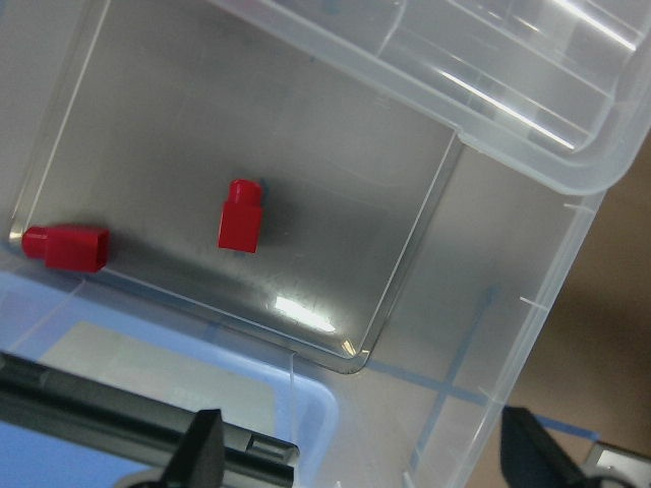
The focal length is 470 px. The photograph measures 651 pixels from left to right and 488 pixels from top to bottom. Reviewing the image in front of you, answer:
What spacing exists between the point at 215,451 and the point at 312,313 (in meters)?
0.299

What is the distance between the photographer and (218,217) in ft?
1.339

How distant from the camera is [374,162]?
0.421 metres

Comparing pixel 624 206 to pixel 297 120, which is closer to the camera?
pixel 297 120

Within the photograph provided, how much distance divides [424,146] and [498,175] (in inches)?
3.06

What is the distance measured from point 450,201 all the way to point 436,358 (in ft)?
0.504

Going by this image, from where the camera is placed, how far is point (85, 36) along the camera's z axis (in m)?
0.371

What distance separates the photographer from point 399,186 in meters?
0.427

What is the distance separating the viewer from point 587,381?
49.2 cm

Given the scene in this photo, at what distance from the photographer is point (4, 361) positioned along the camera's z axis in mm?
243

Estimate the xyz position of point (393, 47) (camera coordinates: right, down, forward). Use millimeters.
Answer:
(55, -169, 406)

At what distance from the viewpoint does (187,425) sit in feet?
0.855

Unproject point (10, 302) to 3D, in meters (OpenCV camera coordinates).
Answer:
(-0.206, 0.038, 0.303)

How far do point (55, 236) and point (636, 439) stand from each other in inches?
24.02

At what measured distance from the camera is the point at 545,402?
1.602 ft

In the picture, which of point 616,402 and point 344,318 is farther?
point 616,402

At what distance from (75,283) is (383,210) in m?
0.263

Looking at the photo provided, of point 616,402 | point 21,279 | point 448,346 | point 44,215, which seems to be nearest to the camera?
point 21,279

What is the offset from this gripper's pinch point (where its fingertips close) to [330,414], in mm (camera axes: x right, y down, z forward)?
(-12, 79, 218)

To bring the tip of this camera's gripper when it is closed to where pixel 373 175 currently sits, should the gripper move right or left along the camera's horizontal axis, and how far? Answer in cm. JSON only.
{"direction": "right", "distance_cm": 2.8}

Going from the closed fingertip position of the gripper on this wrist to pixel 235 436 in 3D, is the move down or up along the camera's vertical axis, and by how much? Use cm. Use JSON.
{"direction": "down", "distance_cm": 5.2}

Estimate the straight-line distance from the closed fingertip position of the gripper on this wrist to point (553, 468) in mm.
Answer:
64

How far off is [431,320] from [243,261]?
188 millimetres

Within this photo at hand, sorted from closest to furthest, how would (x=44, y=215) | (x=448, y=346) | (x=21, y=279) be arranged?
(x=21, y=279) → (x=44, y=215) → (x=448, y=346)

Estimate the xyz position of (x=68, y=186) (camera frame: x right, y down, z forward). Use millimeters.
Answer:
(-214, -47, 386)

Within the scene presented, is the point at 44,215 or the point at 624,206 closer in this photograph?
the point at 44,215

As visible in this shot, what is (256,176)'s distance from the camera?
0.407m
